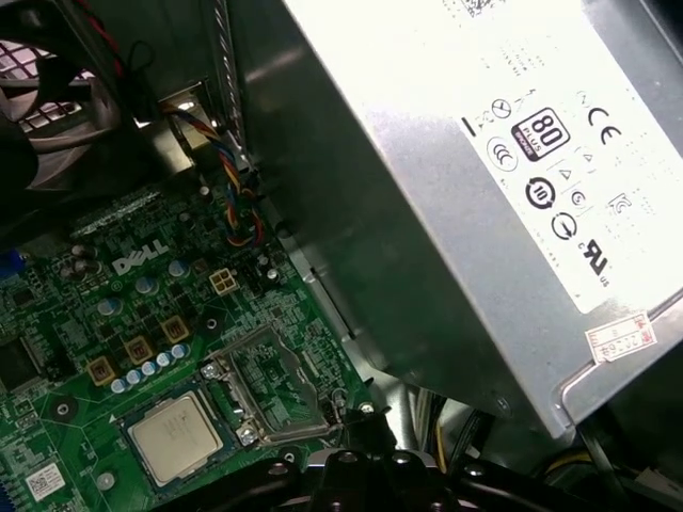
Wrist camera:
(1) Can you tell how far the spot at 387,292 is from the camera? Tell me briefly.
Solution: 0.126 m.
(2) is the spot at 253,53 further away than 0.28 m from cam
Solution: no
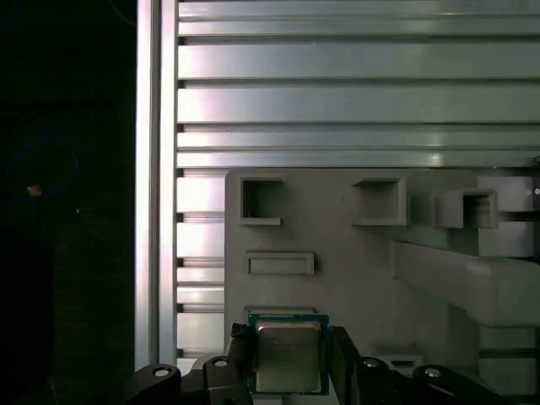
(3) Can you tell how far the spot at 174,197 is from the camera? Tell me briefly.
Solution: 0.296 m.
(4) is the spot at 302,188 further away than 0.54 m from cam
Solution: no
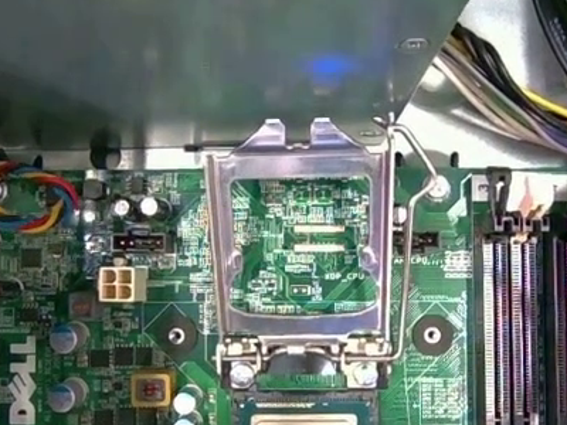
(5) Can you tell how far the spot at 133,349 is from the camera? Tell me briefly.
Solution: 0.164 m.
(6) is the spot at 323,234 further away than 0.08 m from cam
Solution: yes
